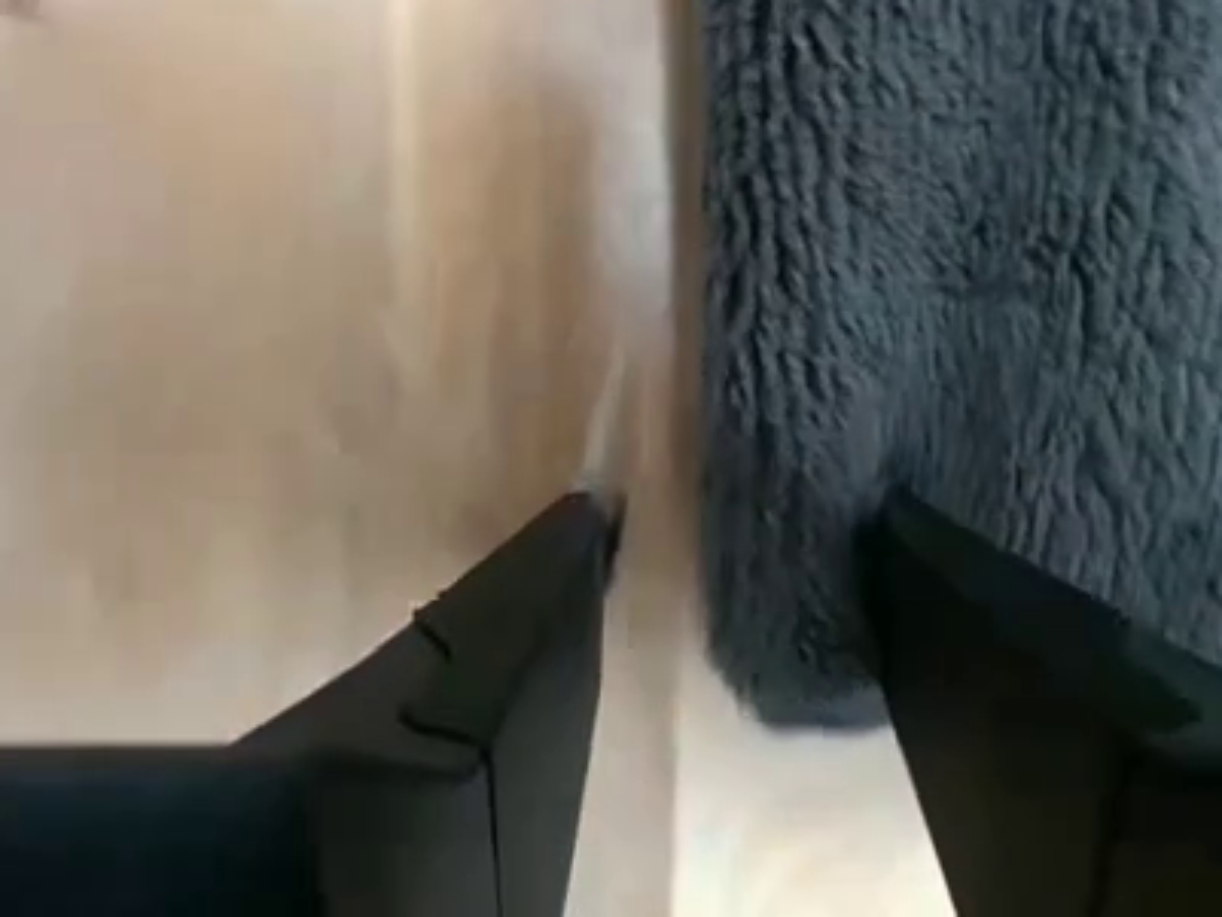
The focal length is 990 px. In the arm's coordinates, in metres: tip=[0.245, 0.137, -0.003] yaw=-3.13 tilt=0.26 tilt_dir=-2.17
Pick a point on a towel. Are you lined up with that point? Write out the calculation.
Towel: at (1141, 220)
Spot straight below the gripper: (746, 540)
Gap right in the image: about 0.042 m
Gap up in the image: about 0.036 m
Image right, in the arm's axes = (cos(yaw), sin(yaw)) = (cos(-3.13), sin(-3.13)) = (-1.000, -0.012)
Image up, in the arm's axes = (-sin(yaw), cos(yaw)) = (0.012, -1.000)
Move = gap right * image right + gap up * image up = 0.042 * (-1.000, -0.012) + 0.036 * (0.012, -1.000) = (-0.042, -0.037) m
New position = tip + move = (0.245, 0.137) + (-0.042, -0.037) = (0.203, 0.100) m
Length of the move = sqrt((-0.042)^2 + (-0.037)^2) = 0.056 m
Lined up (within 0.02 m)? 0.056 >= 0.02, so no
